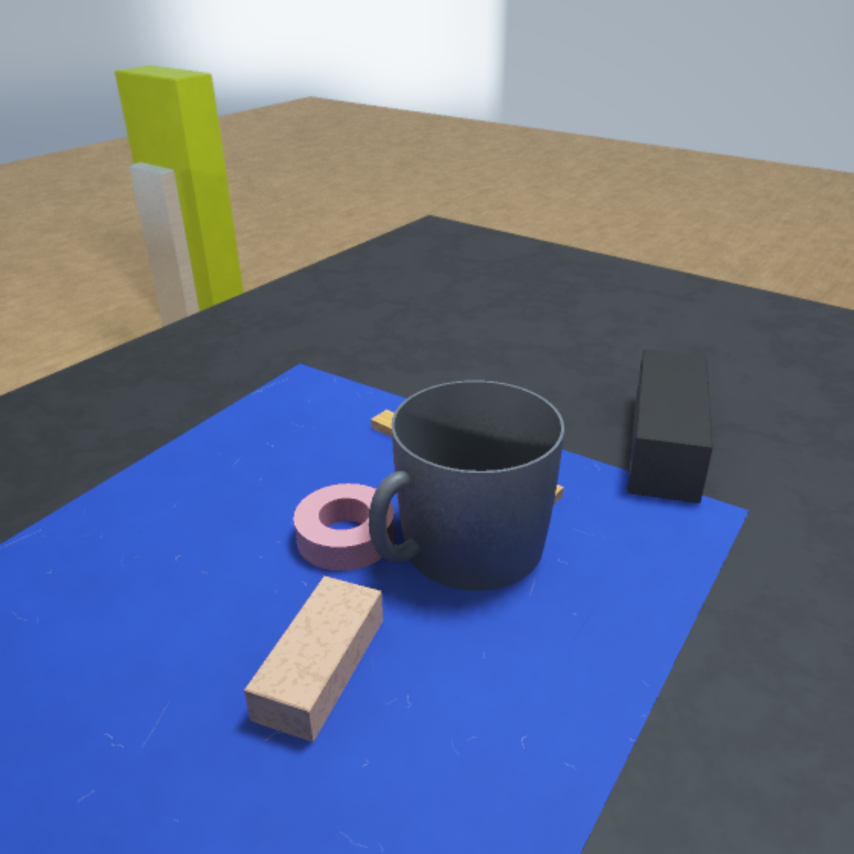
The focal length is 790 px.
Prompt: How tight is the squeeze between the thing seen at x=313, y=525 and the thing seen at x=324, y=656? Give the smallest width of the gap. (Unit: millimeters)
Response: 30

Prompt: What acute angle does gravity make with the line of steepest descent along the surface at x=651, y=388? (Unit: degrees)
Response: 90

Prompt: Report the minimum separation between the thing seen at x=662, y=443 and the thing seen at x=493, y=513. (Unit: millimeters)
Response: 69

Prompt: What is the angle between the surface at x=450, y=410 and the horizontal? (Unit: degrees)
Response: 88

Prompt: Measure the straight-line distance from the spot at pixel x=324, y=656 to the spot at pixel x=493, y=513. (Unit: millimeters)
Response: 115

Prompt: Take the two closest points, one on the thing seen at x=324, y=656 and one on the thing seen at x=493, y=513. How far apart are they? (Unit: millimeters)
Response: 21

